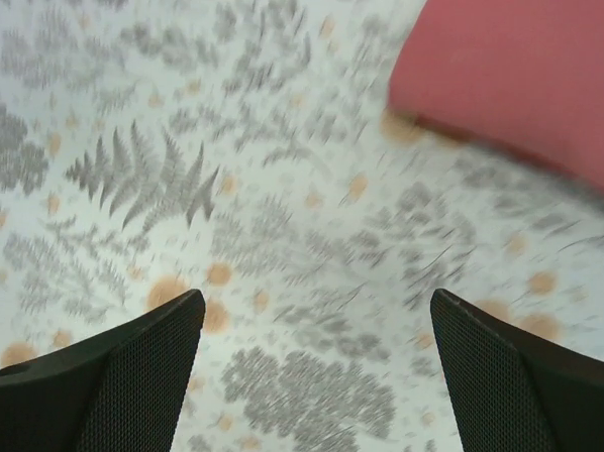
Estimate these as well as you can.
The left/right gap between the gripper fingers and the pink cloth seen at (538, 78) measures 16.6 centimetres to the right.
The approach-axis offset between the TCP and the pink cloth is 20.9 centimetres.
